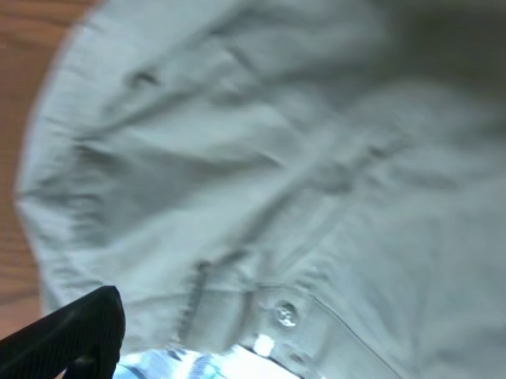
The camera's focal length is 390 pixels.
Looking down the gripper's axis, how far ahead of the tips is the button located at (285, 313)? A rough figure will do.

13 cm forward.

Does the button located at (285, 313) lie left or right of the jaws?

Pretty sure it's left.

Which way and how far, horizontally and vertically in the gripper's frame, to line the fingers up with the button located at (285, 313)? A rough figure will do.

Shift 2 cm left and 12 cm down.

